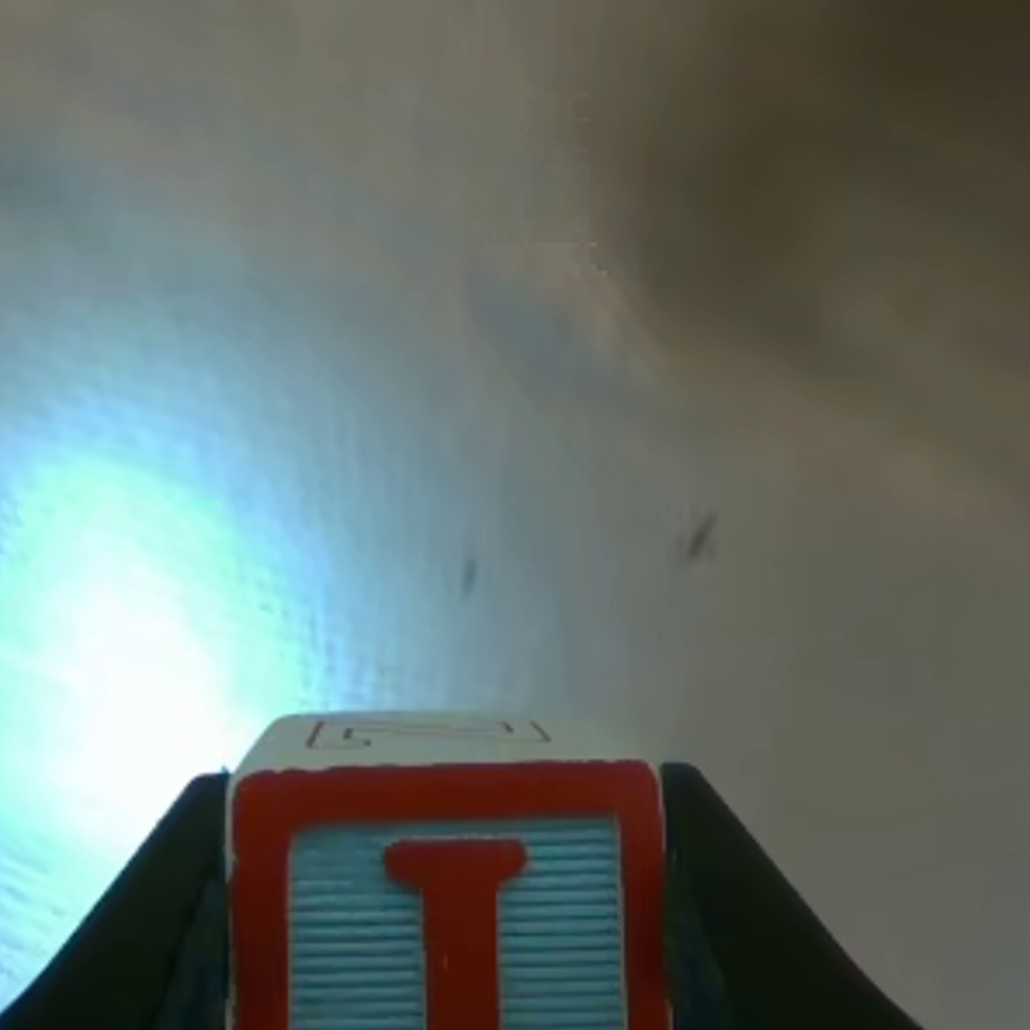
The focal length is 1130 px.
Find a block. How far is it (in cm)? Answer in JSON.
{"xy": [445, 837], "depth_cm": 7.6}
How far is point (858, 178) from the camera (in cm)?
16.7
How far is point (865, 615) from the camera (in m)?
0.184
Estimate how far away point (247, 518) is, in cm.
18.8
